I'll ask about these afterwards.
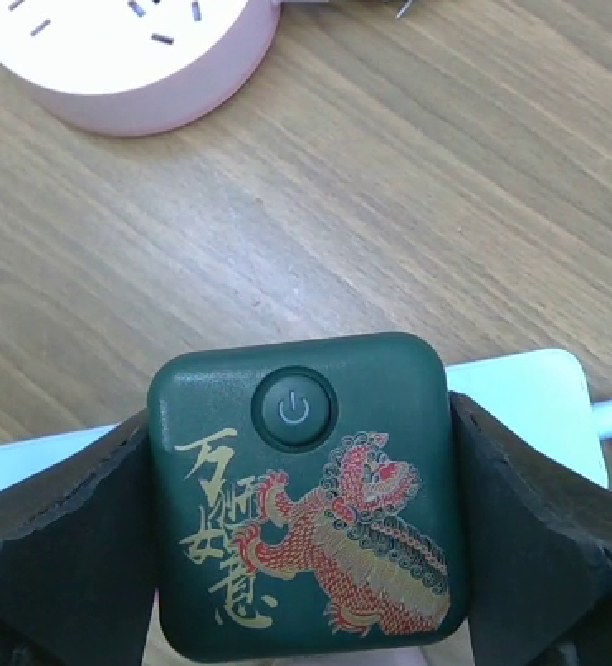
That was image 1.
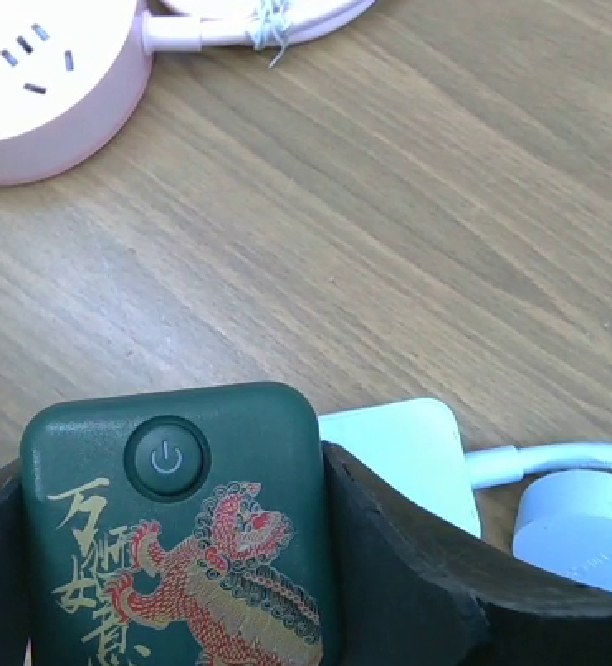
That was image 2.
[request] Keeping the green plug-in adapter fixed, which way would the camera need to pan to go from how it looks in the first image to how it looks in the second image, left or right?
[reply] right
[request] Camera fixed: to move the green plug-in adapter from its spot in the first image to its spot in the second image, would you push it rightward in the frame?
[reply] no
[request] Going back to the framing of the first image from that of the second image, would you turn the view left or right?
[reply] left
